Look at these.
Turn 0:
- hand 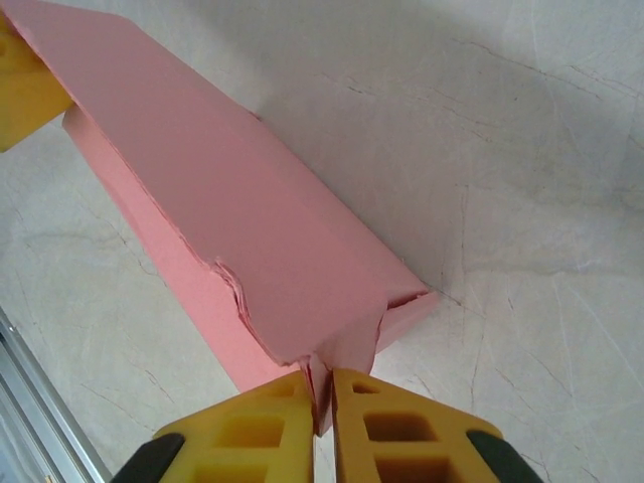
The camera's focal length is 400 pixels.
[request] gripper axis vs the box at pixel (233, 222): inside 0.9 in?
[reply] No
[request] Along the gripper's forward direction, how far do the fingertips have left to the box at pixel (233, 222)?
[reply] 0.5 in
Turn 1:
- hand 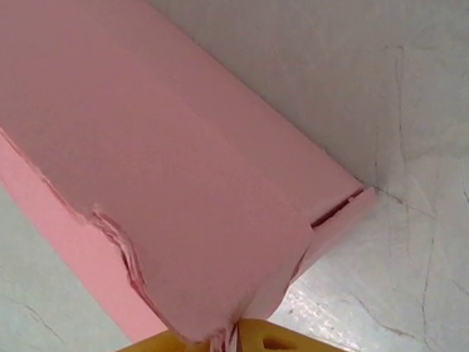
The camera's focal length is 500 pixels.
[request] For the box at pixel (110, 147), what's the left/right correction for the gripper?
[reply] Left 0.8 in
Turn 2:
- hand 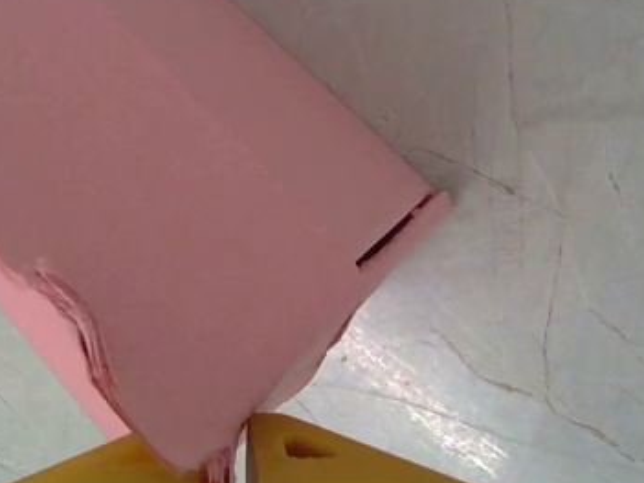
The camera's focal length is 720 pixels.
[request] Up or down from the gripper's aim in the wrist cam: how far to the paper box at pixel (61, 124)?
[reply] Up 1.6 in
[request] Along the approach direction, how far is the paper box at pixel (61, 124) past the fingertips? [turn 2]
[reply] 0.5 in
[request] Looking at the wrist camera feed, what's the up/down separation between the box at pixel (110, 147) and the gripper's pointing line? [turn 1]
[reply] Up 1.5 in
